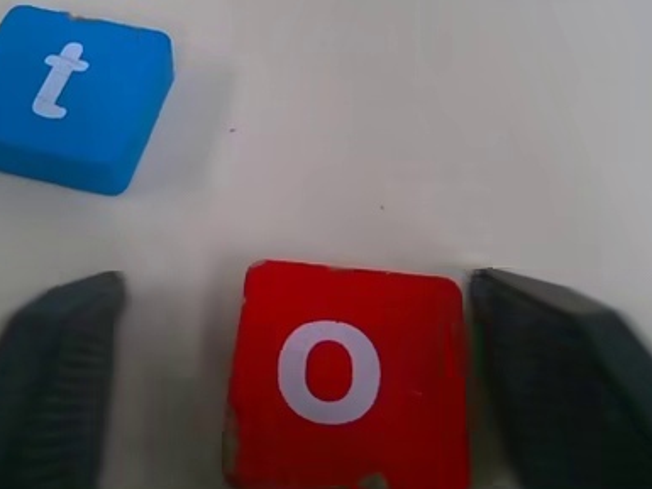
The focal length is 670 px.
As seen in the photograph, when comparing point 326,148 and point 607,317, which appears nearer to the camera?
point 607,317

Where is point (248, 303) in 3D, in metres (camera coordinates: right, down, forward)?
(-0.011, 0.008, 0.093)

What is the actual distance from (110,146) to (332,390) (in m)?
0.052

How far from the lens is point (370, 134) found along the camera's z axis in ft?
0.396

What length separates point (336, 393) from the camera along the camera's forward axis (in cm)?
8.8

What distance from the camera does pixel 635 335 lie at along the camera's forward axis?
76 mm

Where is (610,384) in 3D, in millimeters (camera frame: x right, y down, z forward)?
(28, 14, 69)

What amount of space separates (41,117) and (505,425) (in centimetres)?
8.4

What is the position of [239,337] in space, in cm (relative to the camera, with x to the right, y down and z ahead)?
(-1.2, 1.3, 9.0)

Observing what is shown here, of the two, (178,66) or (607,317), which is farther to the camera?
(178,66)

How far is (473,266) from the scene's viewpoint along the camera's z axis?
0.109m

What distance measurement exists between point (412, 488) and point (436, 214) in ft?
0.154

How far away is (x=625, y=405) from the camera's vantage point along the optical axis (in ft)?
0.221

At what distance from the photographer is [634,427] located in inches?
2.61

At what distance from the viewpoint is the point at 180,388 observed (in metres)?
0.095

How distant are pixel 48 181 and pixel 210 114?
3.1 cm

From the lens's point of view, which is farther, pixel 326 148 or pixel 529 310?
pixel 326 148

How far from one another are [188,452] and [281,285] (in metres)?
0.026

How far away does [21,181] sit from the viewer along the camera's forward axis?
0.359 ft

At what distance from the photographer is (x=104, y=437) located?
8.6 centimetres
